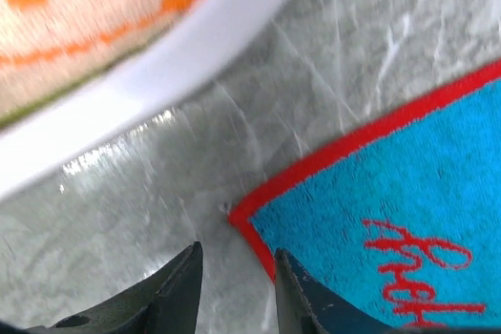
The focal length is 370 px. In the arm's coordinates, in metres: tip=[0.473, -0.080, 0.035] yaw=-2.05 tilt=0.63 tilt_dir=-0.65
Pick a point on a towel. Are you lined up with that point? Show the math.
Towel: at (28, 37)
Where the gripper would land if it went straight down: (234, 238)
Offset right in the picture ≈ -0.053 m
Offset up in the picture ≈ 0.073 m
Picture right, in the arm's axes = (cos(yaw), sin(yaw)) = (cos(-2.05), sin(-2.05)) = (-0.461, -0.887)
Picture up, in the arm's axes = (-sin(yaw), cos(yaw)) = (0.887, -0.461)
Move = offset right · picture right + offset up · picture up = -0.053 · (-0.461, -0.887) + 0.073 · (0.887, -0.461) = (0.089, 0.013) m
Goal = tip + move = (0.473, -0.080) + (0.089, 0.013) = (0.562, -0.067) m
Distance to move = √(0.089² + 0.013²) = 0.090 m
Lined up (within 0.02 m)? 0.090 ≥ 0.02, so no
